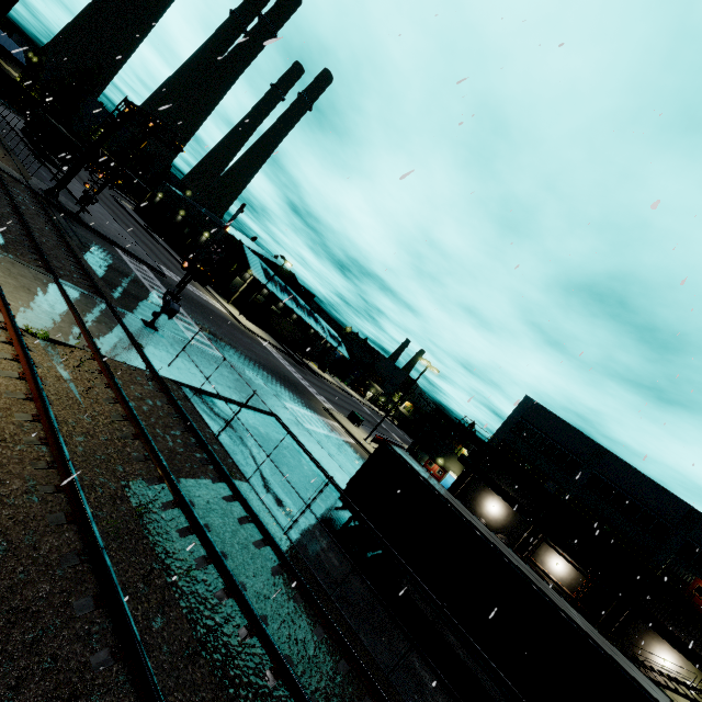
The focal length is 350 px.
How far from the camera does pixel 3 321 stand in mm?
8922

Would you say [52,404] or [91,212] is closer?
[52,404]

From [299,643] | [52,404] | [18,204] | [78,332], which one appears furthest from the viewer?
[18,204]

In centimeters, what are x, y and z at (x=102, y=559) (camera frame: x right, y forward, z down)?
(-377, 533, 317)

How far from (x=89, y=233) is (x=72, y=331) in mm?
19567

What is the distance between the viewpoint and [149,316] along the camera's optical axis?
1916cm

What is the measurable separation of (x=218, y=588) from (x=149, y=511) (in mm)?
1990

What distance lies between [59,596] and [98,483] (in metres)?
2.41

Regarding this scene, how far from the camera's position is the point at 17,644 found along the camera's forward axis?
13.2 feet

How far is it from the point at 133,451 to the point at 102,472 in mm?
1180

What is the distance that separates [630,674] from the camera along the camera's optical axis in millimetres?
8961

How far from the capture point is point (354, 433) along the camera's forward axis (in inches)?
1337

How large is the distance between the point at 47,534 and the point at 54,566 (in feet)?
1.80

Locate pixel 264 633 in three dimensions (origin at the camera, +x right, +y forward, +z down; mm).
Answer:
(-1568, 6391, 5142)

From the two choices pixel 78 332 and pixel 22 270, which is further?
pixel 22 270

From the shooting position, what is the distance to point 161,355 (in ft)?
48.4

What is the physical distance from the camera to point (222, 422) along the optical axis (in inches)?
551

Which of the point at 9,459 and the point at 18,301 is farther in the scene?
the point at 18,301

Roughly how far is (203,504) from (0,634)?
4.58m

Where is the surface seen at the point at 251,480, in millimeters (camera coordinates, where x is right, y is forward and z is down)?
(-3281, 11602, 4296)

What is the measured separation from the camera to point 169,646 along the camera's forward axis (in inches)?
205

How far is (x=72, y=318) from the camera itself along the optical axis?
11797mm

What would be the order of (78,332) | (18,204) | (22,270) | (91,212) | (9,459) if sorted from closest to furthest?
(9,459)
(78,332)
(22,270)
(18,204)
(91,212)
